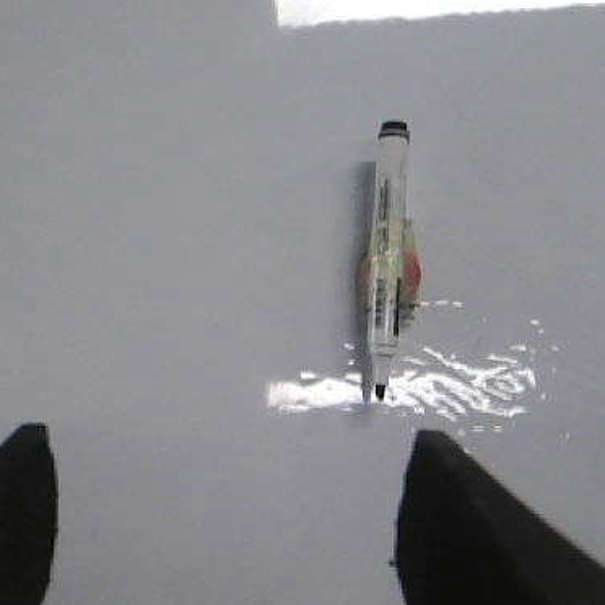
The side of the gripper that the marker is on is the right.
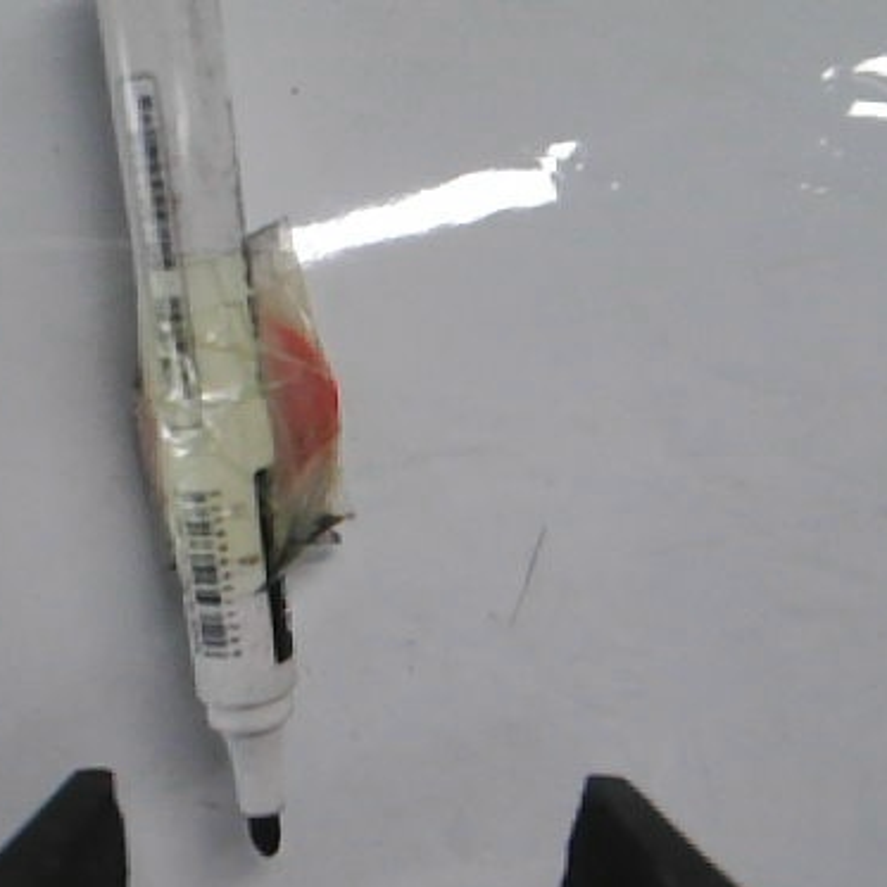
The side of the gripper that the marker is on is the left.
